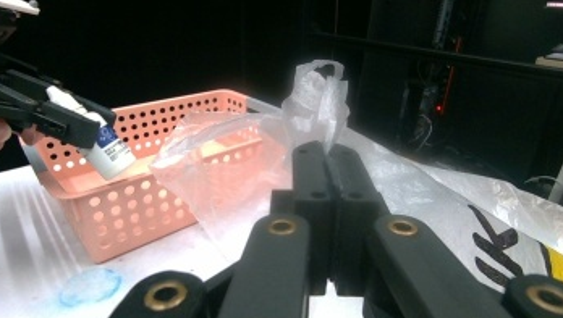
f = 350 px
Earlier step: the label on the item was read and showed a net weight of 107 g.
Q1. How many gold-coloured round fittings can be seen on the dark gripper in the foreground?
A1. Four fittings.

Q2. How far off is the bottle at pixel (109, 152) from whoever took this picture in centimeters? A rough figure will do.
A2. Maybe 28 cm.

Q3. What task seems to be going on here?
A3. It looks like a small white bottle is being moved between the basket and a clear plastic bag.

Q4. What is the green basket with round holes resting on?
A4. The basket is pinkish-orange, not green, and it rests on a white surface.

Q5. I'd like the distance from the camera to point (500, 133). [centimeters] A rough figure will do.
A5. It's roughly 163 cm from the lens.

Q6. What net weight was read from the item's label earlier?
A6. The net weight read earlier was 107 g.

